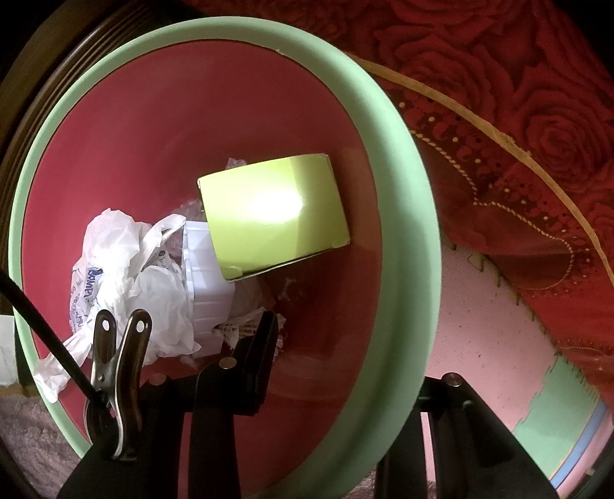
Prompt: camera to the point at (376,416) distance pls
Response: 54 mm

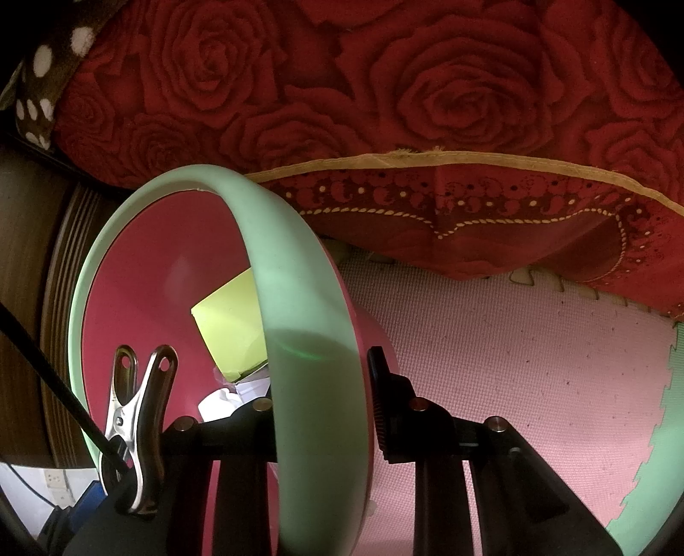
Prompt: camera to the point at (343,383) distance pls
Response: 69 mm

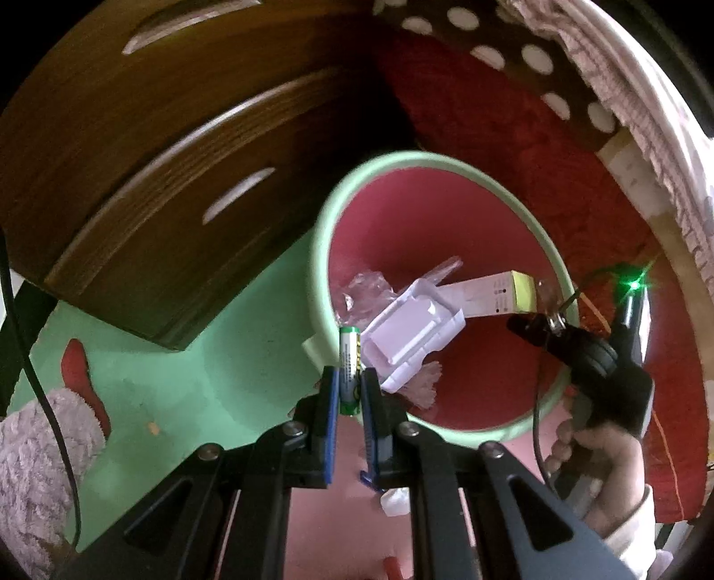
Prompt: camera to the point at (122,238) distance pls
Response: 166 mm

